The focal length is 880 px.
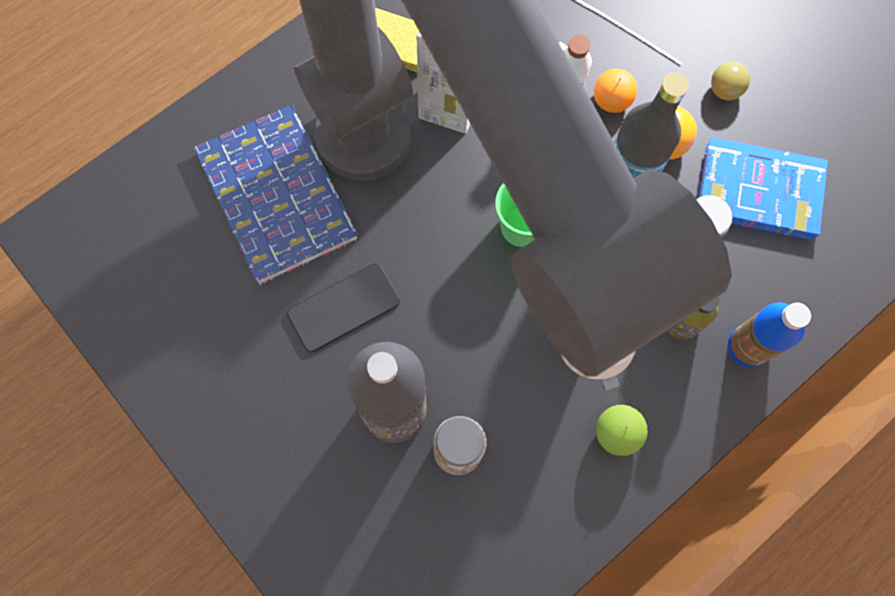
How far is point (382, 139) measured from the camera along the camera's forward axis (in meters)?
1.275

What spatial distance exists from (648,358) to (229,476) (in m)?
0.599

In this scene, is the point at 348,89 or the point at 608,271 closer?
the point at 608,271

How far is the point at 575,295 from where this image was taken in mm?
591

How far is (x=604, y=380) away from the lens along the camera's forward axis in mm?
820

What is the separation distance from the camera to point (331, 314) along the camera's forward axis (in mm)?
1246

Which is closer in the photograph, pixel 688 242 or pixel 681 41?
pixel 688 242

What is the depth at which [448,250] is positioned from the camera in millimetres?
1283

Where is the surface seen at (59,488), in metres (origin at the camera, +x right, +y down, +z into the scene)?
(-0.820, 0.402, 1.866)

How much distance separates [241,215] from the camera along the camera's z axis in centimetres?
127.4

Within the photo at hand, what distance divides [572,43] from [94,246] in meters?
0.739

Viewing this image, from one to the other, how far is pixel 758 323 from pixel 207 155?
807mm

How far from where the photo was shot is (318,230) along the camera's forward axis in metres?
1.269

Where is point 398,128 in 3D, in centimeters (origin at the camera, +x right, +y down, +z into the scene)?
(-7.2, -24.8, 129.6)

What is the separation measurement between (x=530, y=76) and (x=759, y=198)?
0.795 m

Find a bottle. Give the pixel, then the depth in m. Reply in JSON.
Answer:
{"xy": [389, 390], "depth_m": 0.947}

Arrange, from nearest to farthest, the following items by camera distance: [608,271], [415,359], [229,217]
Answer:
[608,271] < [415,359] < [229,217]

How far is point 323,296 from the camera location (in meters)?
1.253
